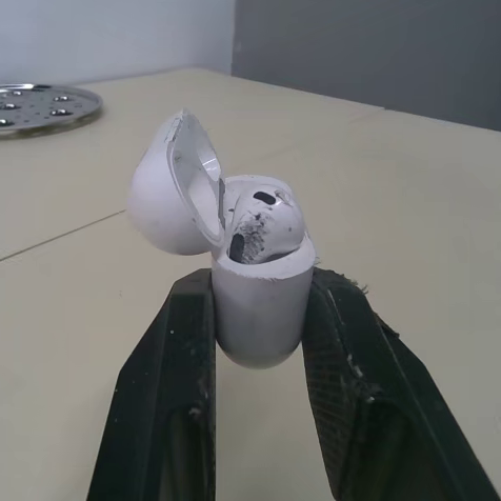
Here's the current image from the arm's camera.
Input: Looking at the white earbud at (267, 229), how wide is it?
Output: 14 millimeters
